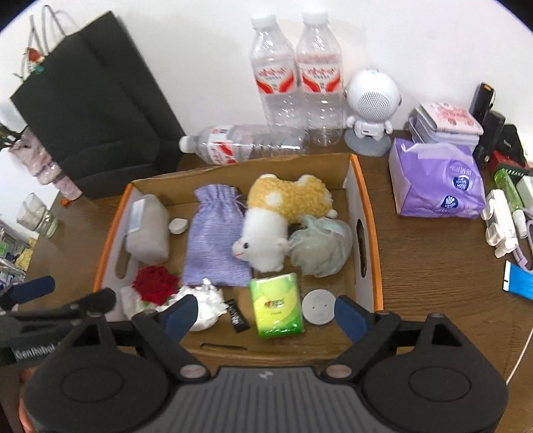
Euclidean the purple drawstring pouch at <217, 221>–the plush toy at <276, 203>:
76 millimetres
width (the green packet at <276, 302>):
50 millimetres
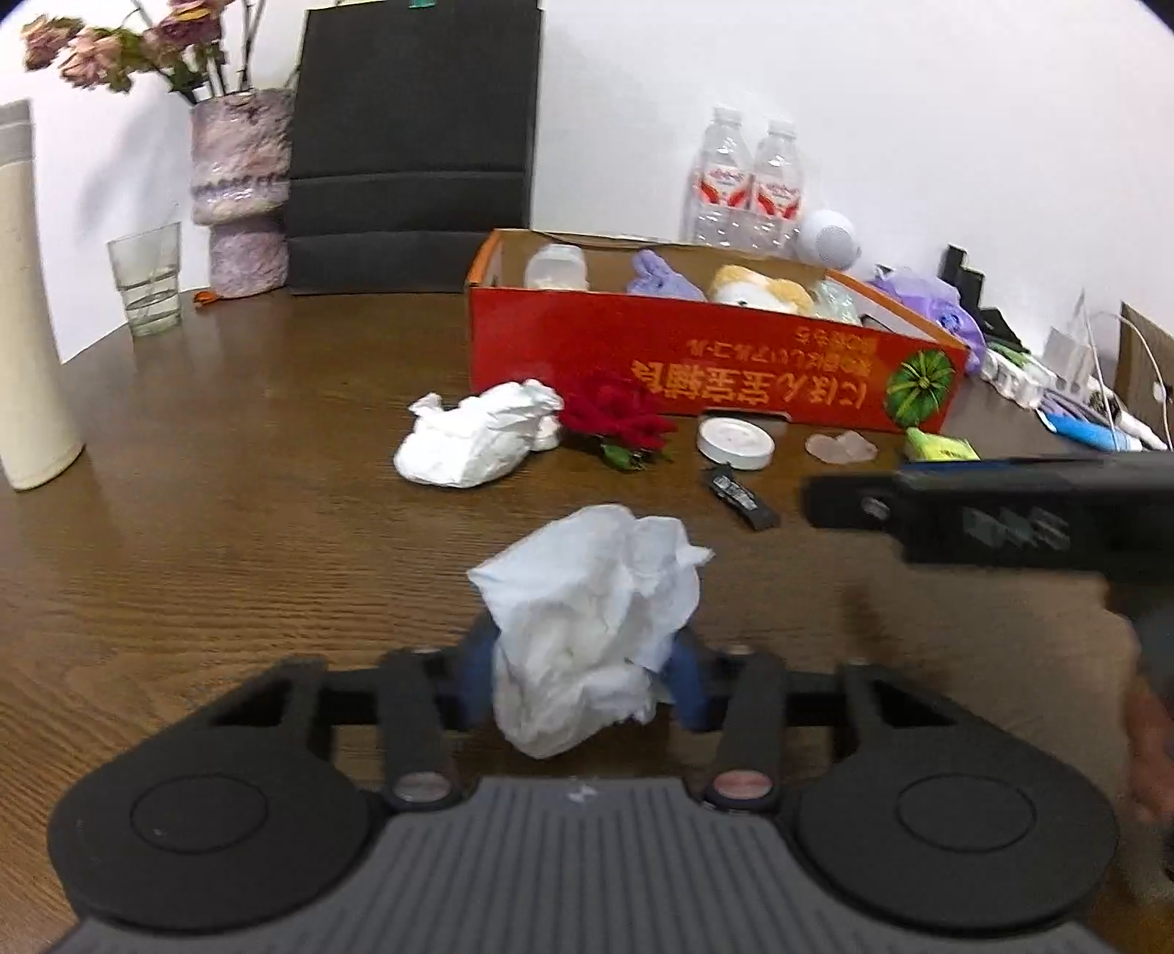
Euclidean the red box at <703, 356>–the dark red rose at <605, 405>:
72 millimetres
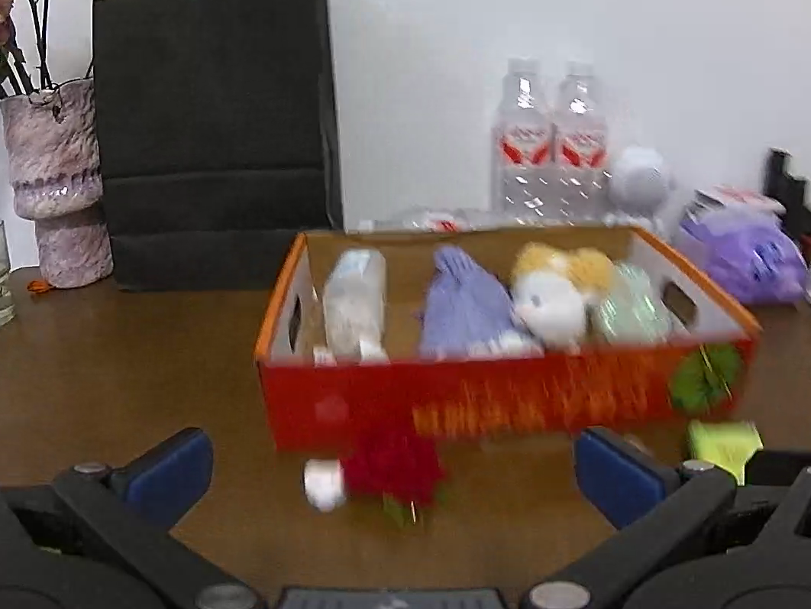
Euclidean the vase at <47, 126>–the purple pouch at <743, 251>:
752 millimetres
